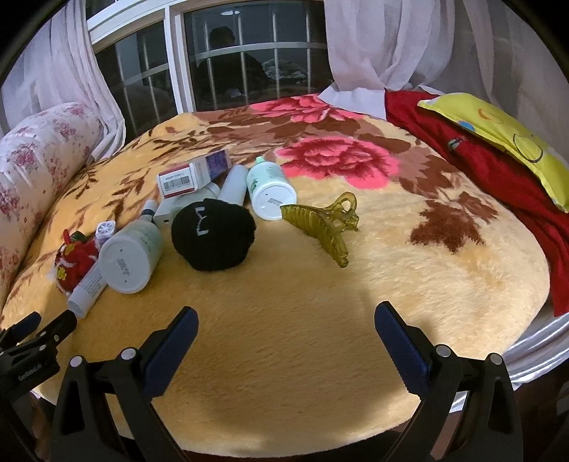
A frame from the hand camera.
**Question:** Is the surface at (x=381, y=223) less than 43 cm out from the lens?
**Answer:** Yep

**Question:** What's the z-distance of the black ball from the camera, in centimetres? Answer missing if you can't see it.
**Answer:** Depth: 14.3 cm.

**Question:** Locate a carton with one point. Answer missing if you can't see it.
**Answer:** (x=194, y=174)

